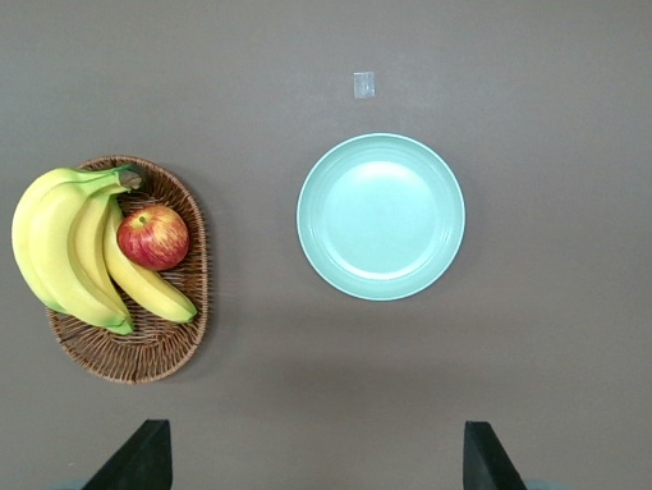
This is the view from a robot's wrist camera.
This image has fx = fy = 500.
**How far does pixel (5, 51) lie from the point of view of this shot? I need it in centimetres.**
63.2 cm

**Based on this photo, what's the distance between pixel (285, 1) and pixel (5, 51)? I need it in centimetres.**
35.6 cm

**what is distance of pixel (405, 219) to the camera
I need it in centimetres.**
59.9 cm

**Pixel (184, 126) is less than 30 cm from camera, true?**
No

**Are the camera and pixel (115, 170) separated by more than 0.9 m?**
No

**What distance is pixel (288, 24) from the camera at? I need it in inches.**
23.4 in

